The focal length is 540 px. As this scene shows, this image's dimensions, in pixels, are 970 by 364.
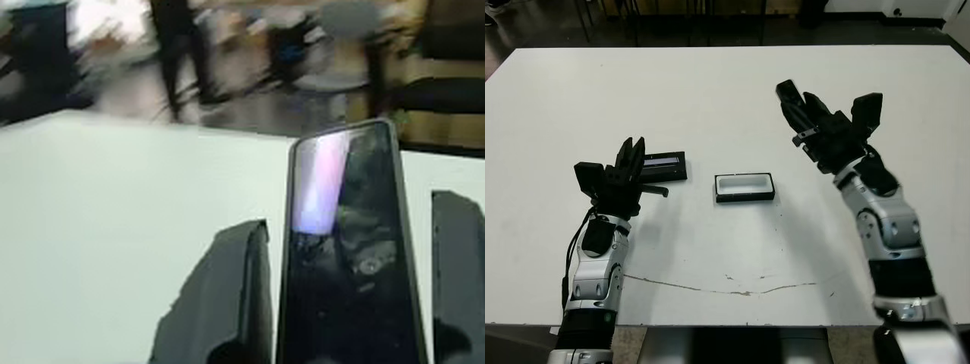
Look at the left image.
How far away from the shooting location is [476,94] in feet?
7.04

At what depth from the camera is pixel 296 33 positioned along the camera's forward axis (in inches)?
156.31

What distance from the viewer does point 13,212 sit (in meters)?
0.57

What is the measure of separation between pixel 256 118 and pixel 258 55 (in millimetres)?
1108

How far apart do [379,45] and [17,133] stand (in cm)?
180.6

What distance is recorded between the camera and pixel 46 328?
1.220 feet

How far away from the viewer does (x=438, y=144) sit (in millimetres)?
2587

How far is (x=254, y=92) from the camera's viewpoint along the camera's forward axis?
400.6 centimetres

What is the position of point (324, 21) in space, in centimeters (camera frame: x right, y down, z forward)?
(37.7, -72.9, 254.9)

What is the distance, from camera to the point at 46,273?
1.458ft

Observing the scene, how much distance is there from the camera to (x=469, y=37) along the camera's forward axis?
2281 mm

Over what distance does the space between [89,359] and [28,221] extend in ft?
0.80

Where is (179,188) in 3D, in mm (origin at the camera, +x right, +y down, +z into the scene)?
(-63, 8, 579)

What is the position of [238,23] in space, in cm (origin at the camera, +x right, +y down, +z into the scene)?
(-1.8, -120.5, 439.2)

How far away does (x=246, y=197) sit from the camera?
539 millimetres

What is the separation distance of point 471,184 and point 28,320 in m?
0.40
